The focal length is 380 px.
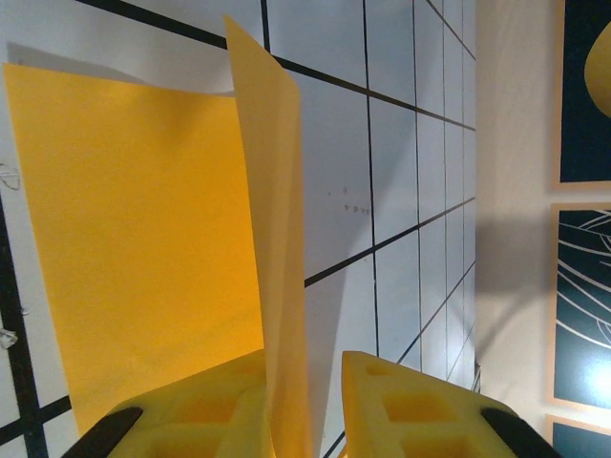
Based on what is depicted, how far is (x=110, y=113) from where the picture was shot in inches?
3.92

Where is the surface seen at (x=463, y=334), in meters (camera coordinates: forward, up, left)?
(0.523, -0.144, -0.222)

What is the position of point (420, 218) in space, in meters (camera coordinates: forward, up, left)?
(0.337, 0.011, -0.104)

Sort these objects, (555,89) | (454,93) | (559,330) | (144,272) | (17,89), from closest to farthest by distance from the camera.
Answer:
(17,89) → (144,272) → (454,93) → (555,89) → (559,330)

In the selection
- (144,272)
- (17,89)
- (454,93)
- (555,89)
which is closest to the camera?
(17,89)

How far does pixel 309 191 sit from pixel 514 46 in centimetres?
55.3

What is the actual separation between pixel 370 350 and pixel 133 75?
8.37 inches

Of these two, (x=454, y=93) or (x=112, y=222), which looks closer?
(x=112, y=222)

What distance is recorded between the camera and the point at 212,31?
0.421 ft

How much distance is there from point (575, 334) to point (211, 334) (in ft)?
2.131

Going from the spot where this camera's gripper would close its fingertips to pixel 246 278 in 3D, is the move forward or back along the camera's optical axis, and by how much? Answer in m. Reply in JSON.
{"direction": "forward", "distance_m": 0.052}

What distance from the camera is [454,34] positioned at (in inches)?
16.92

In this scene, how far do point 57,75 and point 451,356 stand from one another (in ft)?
1.581

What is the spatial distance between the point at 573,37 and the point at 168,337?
659 mm

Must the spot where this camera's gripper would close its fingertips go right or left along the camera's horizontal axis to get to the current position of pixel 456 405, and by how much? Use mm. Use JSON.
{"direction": "right", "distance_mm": 25}

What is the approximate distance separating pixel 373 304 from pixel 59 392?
195 millimetres

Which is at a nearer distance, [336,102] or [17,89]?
[17,89]

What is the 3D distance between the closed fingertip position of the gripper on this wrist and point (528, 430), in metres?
0.049

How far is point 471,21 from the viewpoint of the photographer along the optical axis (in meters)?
0.507

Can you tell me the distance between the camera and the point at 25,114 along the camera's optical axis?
0.084 m

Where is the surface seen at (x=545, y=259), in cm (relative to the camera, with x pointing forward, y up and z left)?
(58.4, -4.3, -37.7)

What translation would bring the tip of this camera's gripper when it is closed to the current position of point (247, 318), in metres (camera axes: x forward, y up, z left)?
(0.054, 0.000, 0.023)

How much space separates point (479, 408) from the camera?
6.4cm

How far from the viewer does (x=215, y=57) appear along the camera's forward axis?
5.12 inches

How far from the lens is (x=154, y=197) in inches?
4.39

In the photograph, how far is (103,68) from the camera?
0.098m

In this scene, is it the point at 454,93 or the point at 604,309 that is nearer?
the point at 454,93
